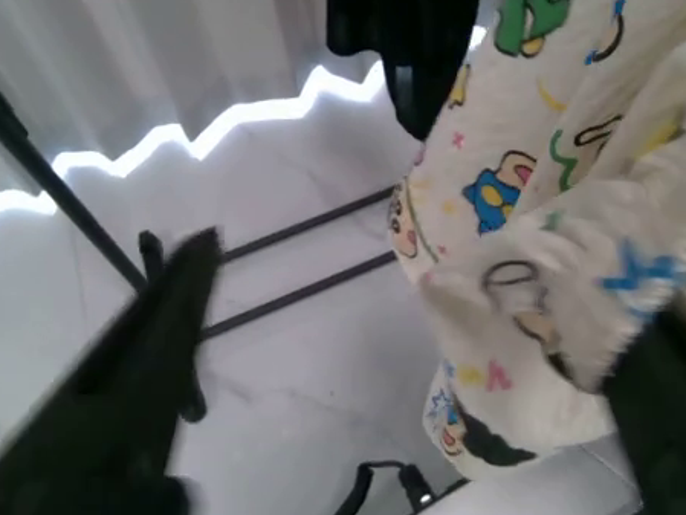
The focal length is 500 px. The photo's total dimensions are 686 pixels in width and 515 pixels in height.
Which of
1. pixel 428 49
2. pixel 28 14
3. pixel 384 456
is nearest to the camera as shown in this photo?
pixel 428 49

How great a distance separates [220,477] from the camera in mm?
749

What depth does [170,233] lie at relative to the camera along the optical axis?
1020 mm

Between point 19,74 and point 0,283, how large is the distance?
0.43 meters

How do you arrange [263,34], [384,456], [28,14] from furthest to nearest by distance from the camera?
[263,34] → [28,14] → [384,456]

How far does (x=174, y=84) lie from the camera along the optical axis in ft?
3.65

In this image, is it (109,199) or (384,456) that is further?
(109,199)

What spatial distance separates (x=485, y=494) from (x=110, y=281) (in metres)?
0.77

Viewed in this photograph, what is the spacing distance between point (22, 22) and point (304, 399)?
0.88 metres

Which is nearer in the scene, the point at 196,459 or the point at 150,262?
the point at 196,459

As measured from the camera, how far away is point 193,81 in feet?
3.73

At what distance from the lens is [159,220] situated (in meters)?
1.04

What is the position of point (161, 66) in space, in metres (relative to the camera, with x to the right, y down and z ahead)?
(-0.398, -0.418, 1.077)

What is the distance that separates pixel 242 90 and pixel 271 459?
2.793 ft

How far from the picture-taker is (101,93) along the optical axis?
108.2 centimetres

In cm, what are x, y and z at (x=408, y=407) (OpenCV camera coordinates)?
(10.5, 23.9, 79.3)

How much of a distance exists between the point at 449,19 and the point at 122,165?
2.808ft

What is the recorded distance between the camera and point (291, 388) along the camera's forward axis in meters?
0.81

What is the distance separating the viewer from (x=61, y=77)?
3.358 ft

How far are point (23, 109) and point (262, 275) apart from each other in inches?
25.55

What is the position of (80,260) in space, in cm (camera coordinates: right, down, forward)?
(-52.8, 0.6, 99.0)

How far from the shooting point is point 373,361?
32.79 inches

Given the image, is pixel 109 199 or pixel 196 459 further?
pixel 109 199
